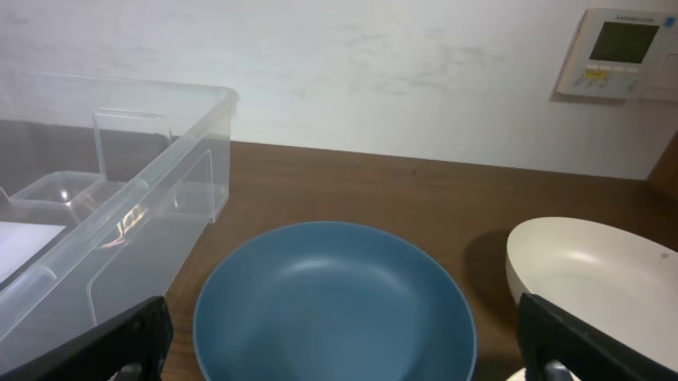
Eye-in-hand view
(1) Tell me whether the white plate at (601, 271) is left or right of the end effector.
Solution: right
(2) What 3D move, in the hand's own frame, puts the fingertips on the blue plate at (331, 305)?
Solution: left 0.6 cm / down 15.7 cm / forward 17.1 cm
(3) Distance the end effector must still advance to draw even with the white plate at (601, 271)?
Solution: 23.8 cm
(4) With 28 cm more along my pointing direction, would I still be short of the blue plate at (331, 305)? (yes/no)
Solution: no
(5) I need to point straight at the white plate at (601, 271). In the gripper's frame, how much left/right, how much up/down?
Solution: right 29.4 cm / down 17.0 cm
